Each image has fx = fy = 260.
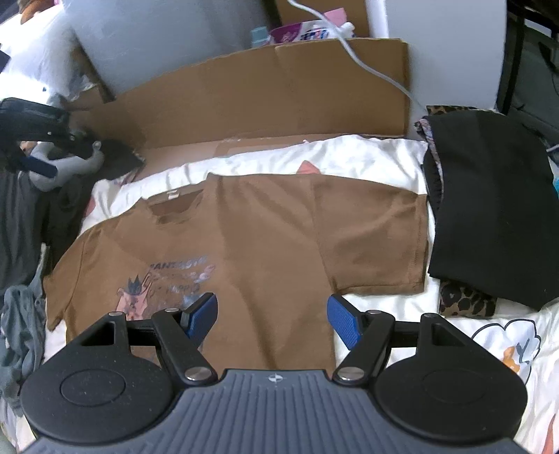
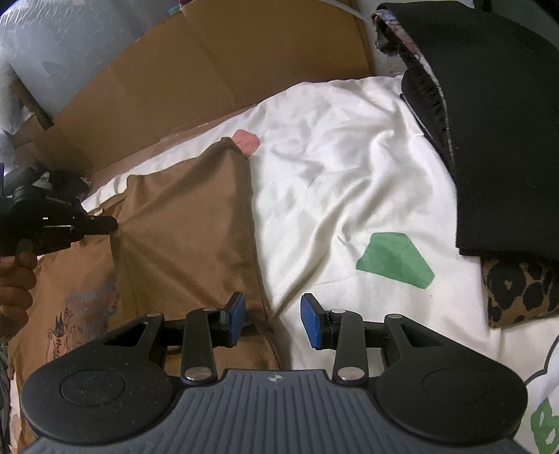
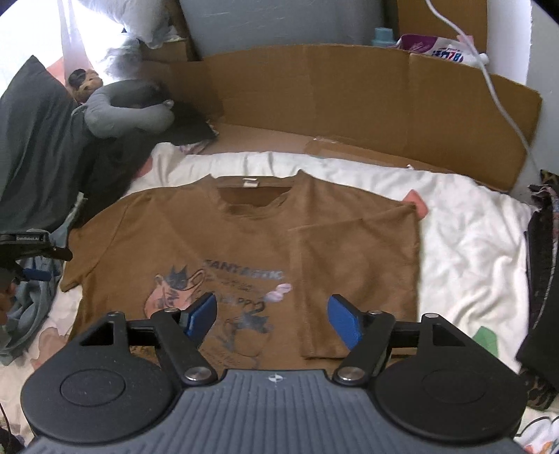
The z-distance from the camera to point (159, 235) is 0.44m.
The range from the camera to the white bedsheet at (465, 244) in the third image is 0.32m.
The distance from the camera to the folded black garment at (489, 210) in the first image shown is 0.24m.
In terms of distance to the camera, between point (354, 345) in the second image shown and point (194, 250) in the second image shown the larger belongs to point (194, 250) in the second image shown.
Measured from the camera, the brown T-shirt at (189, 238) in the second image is 0.26m away.
